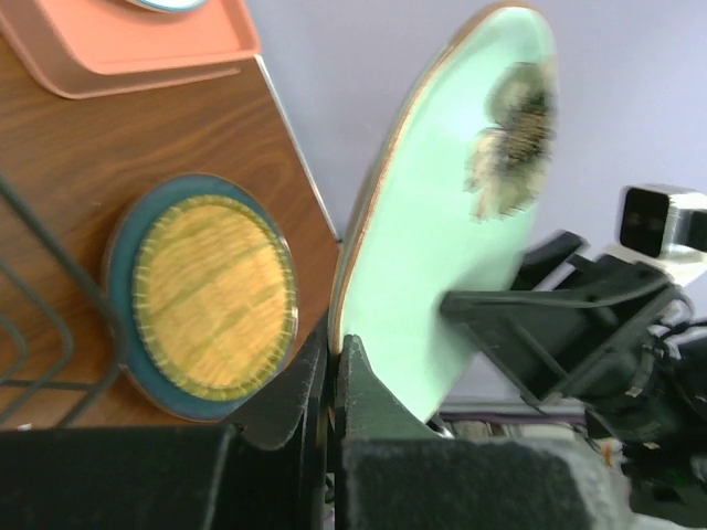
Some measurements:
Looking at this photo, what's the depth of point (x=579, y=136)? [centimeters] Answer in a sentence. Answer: Point (x=579, y=136) sits about 50.4 cm away.
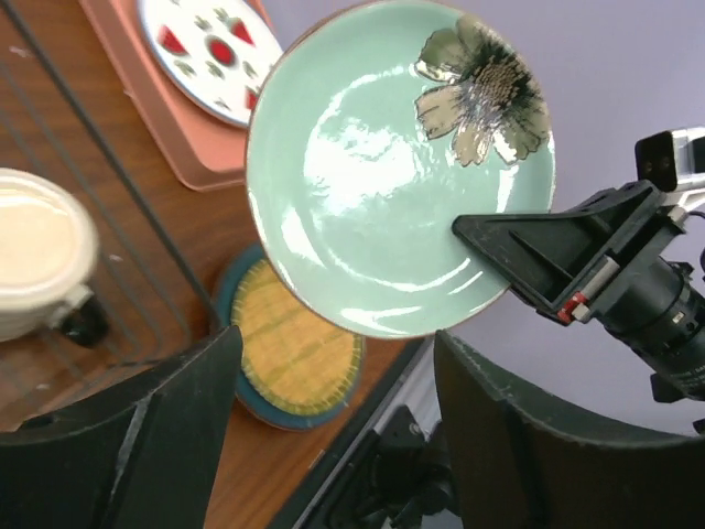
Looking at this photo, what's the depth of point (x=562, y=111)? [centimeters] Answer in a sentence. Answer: Point (x=562, y=111) sits about 54.2 cm away.
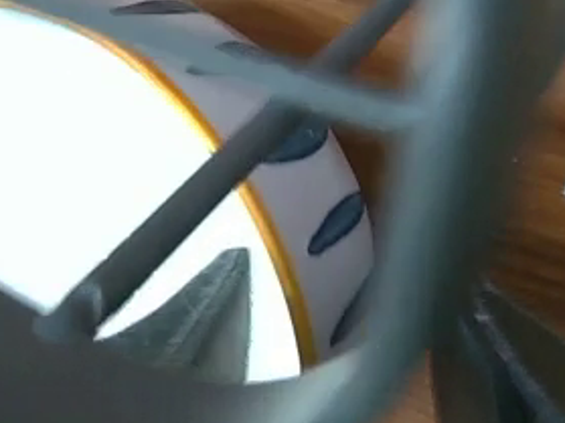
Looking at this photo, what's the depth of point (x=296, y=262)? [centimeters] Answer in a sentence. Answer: Point (x=296, y=262) sits about 12.2 cm away.
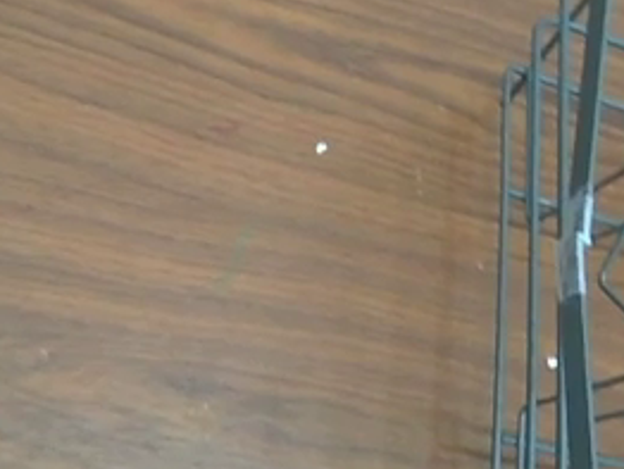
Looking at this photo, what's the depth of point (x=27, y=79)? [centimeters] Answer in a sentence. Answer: Point (x=27, y=79) sits about 36.6 cm away.
